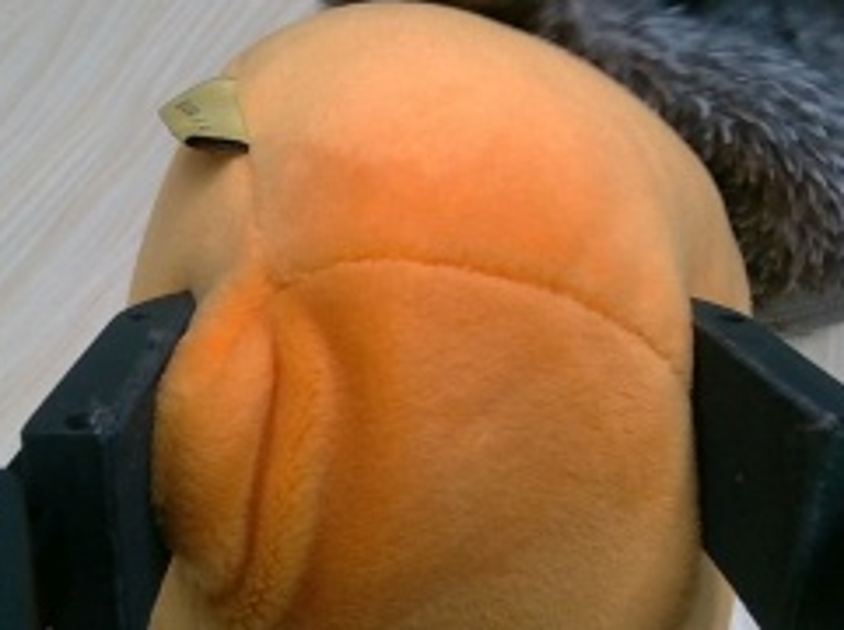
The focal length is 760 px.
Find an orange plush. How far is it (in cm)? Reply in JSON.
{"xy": [457, 239], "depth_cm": 7.9}
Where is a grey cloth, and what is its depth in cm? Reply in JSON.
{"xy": [761, 71], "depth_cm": 13.1}
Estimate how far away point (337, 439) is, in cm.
7.6
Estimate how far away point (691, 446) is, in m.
0.084
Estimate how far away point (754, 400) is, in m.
0.077
